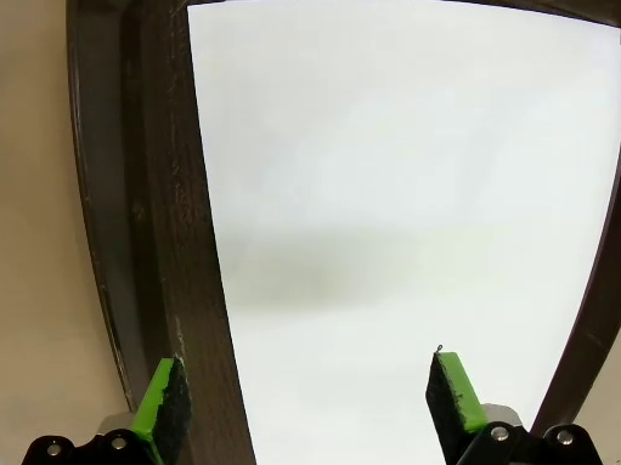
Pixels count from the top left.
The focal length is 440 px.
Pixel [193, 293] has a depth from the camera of 17.2 cm.
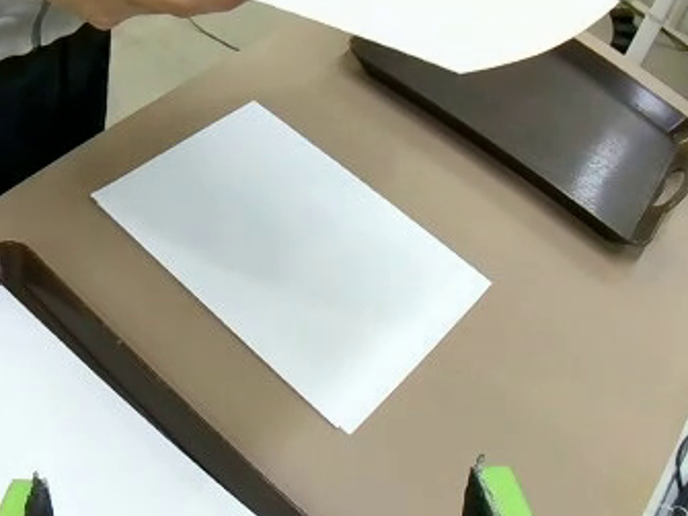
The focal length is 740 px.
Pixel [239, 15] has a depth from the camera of 237.7 cm.
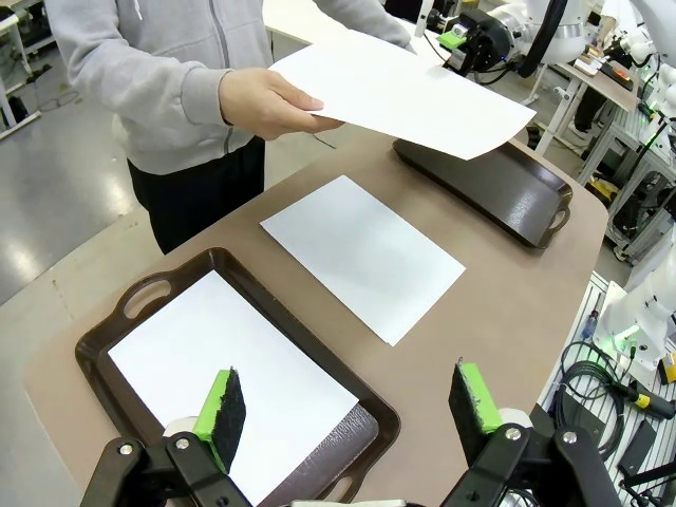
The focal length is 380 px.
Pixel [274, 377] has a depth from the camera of 49.2 cm.
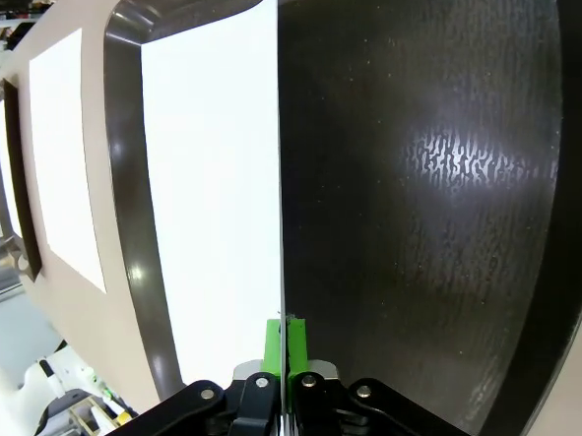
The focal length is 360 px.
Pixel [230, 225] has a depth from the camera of 21.6 cm.
